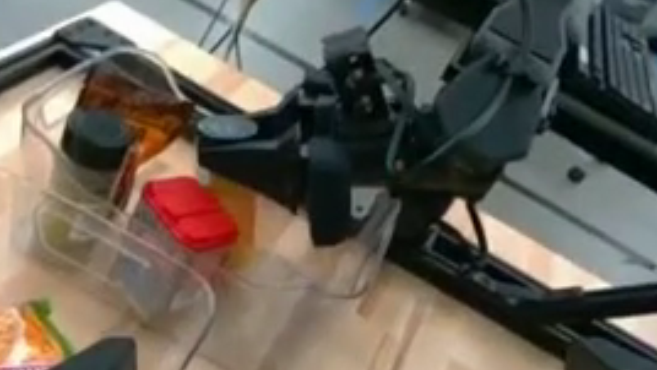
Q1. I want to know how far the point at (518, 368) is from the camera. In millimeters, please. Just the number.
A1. 693

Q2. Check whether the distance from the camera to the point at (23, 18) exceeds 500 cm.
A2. no

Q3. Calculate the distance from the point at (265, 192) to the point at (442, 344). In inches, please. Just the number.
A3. 8.9

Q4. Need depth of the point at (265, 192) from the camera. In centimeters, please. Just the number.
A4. 55.3

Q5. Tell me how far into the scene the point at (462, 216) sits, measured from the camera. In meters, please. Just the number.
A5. 0.841

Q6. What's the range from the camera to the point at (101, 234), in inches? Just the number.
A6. 20.7

